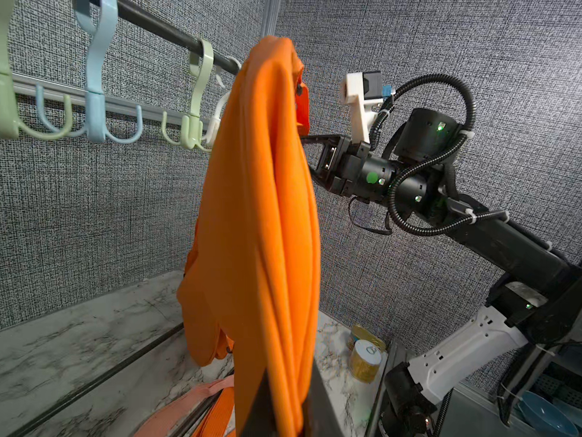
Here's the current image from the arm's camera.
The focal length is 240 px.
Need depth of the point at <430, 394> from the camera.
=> The depth of the point at <430, 394> is 45.7 centimeters.
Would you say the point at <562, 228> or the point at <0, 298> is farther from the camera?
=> Comparing how far the point at <562, 228> and the point at <0, 298> are from the camera, the farther is the point at <562, 228>.
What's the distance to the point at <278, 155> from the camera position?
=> The distance from the camera to the point at <278, 155> is 7.4 centimeters.
